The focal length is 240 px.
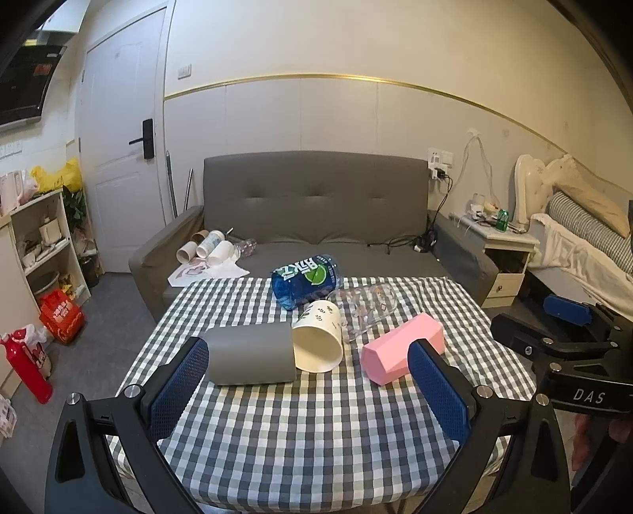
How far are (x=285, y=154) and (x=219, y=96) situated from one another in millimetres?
521

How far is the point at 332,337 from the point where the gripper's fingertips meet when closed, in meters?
0.140

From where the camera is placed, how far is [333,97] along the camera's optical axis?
3.280 ft

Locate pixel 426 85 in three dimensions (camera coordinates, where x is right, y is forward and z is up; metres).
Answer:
(0.644, 0.917, 1.009)

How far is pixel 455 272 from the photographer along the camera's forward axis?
89.6cm

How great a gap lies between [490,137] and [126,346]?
7.702ft

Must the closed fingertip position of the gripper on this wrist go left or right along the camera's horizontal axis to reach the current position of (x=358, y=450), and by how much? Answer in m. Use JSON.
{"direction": "right", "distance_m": 0.050}

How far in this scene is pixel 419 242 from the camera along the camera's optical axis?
3.739ft

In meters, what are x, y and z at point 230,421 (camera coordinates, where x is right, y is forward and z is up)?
(-0.083, 0.217, -0.162)

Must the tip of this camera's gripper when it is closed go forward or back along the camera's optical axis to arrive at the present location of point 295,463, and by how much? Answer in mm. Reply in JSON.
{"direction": "forward", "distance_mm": 48}

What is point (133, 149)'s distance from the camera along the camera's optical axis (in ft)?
3.612

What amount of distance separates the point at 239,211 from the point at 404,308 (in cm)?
98.7

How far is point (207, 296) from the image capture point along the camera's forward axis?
430 mm

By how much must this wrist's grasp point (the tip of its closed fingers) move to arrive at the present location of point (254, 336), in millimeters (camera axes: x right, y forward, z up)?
(-57, 118, -35)

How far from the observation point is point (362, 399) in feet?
0.813

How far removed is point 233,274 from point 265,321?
585mm

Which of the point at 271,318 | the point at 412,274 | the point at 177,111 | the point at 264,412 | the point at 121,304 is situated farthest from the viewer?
the point at 121,304

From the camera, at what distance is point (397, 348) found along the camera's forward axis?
0.251 meters

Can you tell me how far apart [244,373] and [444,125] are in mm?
1460

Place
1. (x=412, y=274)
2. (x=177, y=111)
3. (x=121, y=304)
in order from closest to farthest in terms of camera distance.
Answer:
(x=412, y=274), (x=177, y=111), (x=121, y=304)

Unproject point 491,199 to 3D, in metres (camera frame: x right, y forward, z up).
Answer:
(1.181, 1.188, 0.459)

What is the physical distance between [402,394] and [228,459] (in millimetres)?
206

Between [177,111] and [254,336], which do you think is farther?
[177,111]

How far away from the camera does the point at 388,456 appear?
179mm

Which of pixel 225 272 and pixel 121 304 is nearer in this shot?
pixel 225 272

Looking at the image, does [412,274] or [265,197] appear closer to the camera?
[412,274]

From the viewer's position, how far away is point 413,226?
115.4 centimetres
